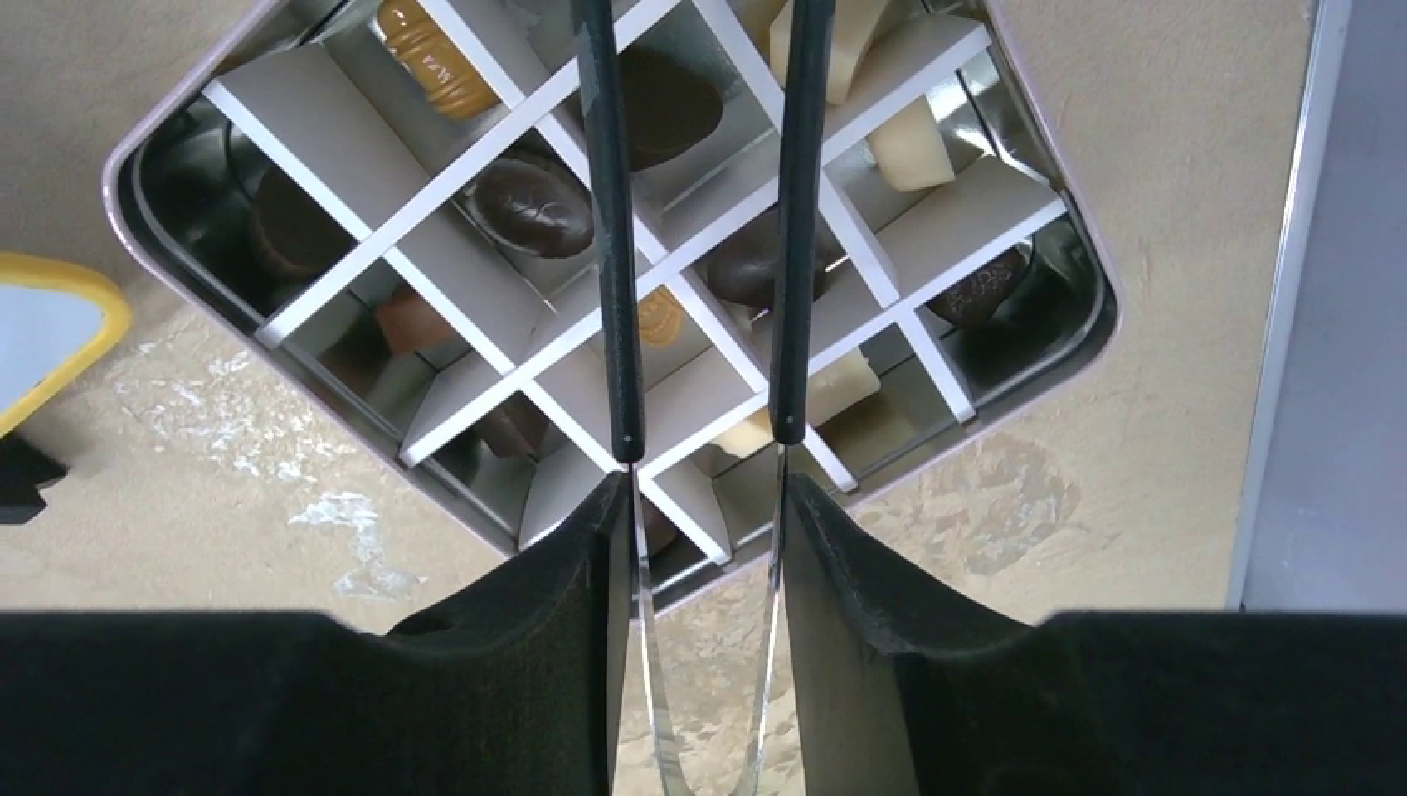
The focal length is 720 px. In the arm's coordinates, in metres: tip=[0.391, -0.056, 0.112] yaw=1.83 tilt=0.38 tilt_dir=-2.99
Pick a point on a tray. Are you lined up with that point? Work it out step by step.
Tray: pixel (301, 100)
Where the gripper would land: (698, 312)
Offset right in the picture ≈ -0.093 m
Offset up in the picture ≈ 0.068 m
Picture right, in the arm's axes = (cos(yaw), sin(yaw)) = (cos(1.83), sin(1.83)) = (-0.256, 0.967)
Picture up, in the arm's axes = (-sin(yaw), cos(yaw)) = (-0.967, -0.256)
Move = offset right × picture right + offset up × picture up = -0.093 × (-0.256, 0.967) + 0.068 × (-0.967, -0.256) = (-0.042, -0.107) m
New position = tip + move = (0.391, -0.056) + (-0.042, -0.107) = (0.349, -0.163) m
Distance to move = √((-0.042)² + (-0.107)²) = 0.115 m
Lined up (within 0.02 m)? 0.115 ≥ 0.02, so no
